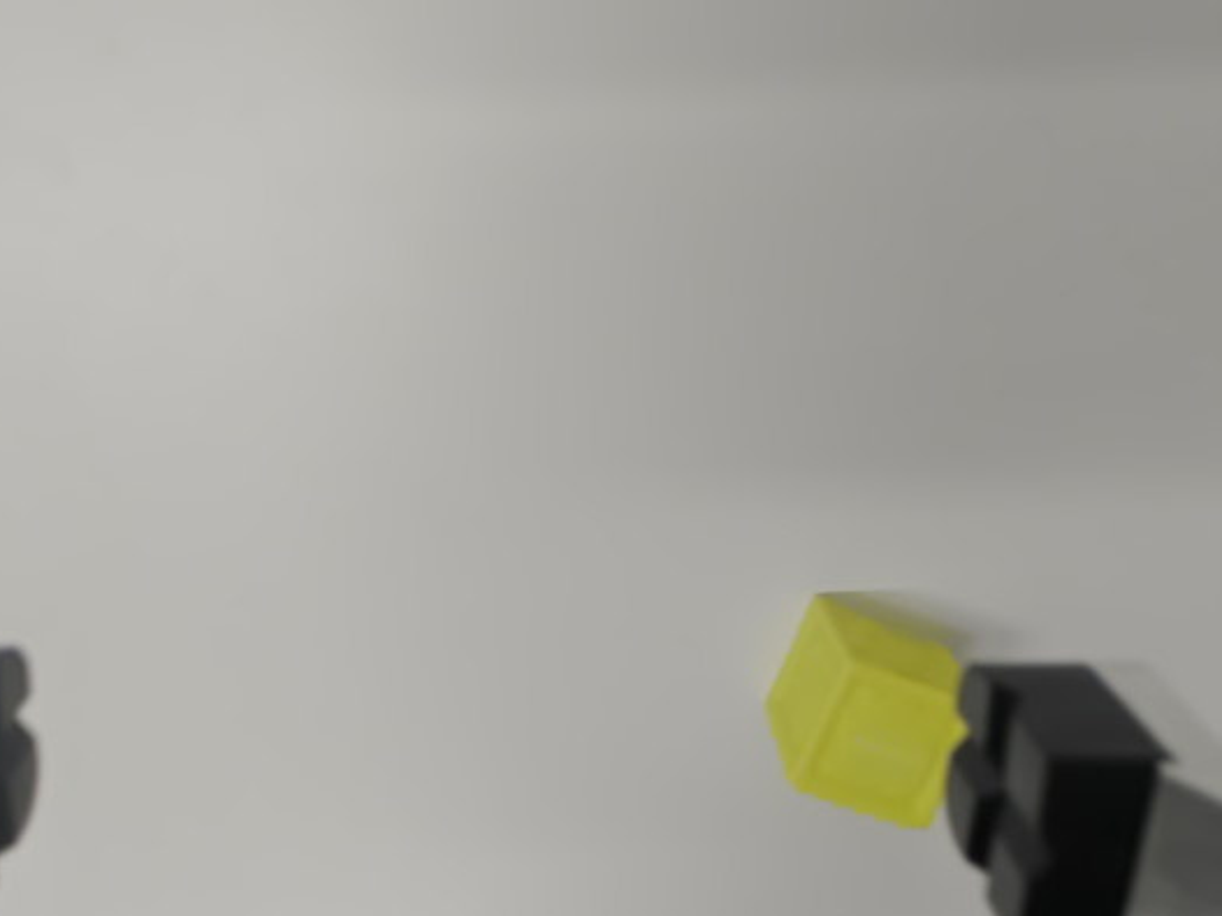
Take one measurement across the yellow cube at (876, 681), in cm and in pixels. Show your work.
Physical size ≈ 8.5 cm
Edges: (837, 803), (903, 603)
Size in pixels = √((903 − 837)² + (803 − 603)²) = 211 px
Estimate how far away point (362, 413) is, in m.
0.457
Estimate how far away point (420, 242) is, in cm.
43.9
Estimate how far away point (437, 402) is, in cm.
45.5
